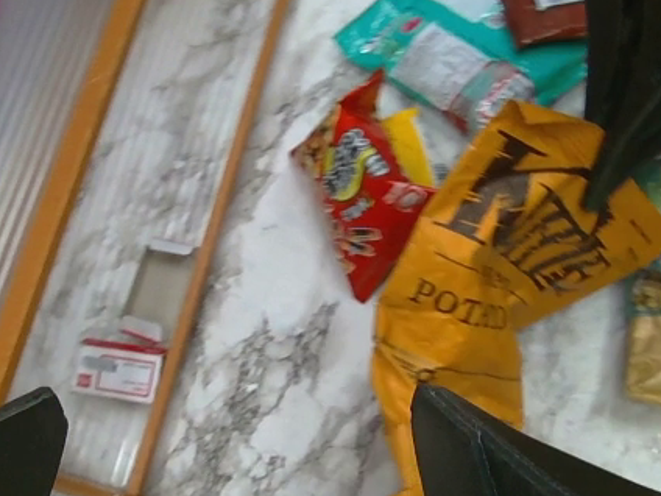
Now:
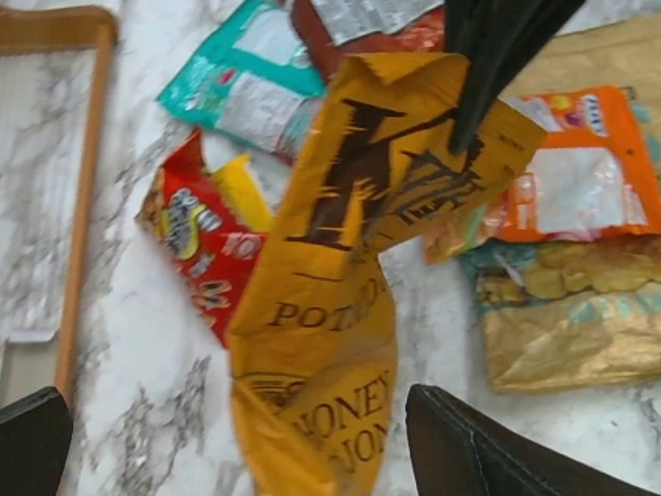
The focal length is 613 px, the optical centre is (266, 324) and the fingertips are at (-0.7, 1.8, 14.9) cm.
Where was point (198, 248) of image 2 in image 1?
[358, 192]
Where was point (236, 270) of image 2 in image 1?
[392, 221]
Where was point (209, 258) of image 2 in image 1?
[367, 203]
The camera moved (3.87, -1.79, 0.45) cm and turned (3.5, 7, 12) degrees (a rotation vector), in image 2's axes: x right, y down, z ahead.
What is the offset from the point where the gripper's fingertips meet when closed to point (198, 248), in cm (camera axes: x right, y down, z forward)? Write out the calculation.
Match in image 1: (358, 192)
Lens distortion: small
Corrected for the turn = (358, 192) rotated by (-3.5, -7, -12) degrees = (257, 223)
Disparity in x = 257 - 198 = 59 px
Pixels from centre = 257 - 266 = -9 px
Depth = (focal length * move right - pixels from centre * move ahead) / disparity = (613 * 3.87 - (-9) * 0.45) / 59 = (2372.31 - (-4.05)) / 59 = 2376.36 / 59 = 40.3 cm
Right of the camera = (x - centre x) * depth / focal length = (198 - 266) * 40.3 / 613 = -4.5 cm
Down from the camera = (y - centre y) * depth / focal length = (248 - 324) * 40.3 / 613 = -5.0 cm
From the fingertips = (right, down, depth) - fingertips = (-4.5, -5.0, 40.3) - (-0.7, 1.8, 14.9) = (-3.8, -6.8, 25.4) cm
Would the fingertips close on that exact spot? no
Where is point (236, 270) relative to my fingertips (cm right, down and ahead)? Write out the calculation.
Match in image 1: (392, 221)
Lens distortion: small
Corrected for the turn = (392, 221) rotated by (-3.5, -7, -12) degrees = (296, 245)
Disparity in x = 296 - 236 = 60 px
Pixels from centre = 296 - 266 = 30 px
Depth = (focal length * move right - pixels from centre * move ahead) / disparity = (613 * 3.87 - 30 * 0.45) / 60 = (2372.31 - 13.5) / 60 = 2358.81 / 60 = 39.3 cm
Right of the camera = (x - centre x) * depth / focal length = (236 - 266) * 39.3 / 613 = -1.9 cm
Down from the camera = (y - centre y) * depth / focal length = (270 - 324) * 39.3 / 613 = -3.5 cm
From the fingertips = (right, down, depth) - fingertips = (-1.9, -3.5, 39.3) - (-0.7, 1.8, 14.9) = (-1.2, -5.3, 24.4) cm
Would the fingertips close on that exact spot? no
